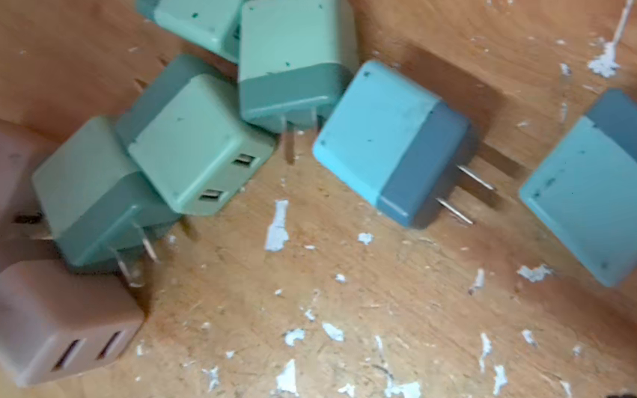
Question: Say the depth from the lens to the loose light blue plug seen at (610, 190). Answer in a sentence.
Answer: The loose light blue plug seen at (610, 190) is at a depth of 135 millimetres.

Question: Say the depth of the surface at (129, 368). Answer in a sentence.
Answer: The surface at (129, 368) is at a depth of 239 millimetres.

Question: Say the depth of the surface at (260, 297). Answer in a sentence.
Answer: The surface at (260, 297) is at a depth of 216 millimetres.

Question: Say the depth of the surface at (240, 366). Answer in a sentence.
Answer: The surface at (240, 366) is at a depth of 216 millimetres.

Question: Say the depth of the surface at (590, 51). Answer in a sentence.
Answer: The surface at (590, 51) is at a depth of 165 millimetres.

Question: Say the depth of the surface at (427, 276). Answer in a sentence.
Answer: The surface at (427, 276) is at a depth of 186 millimetres.

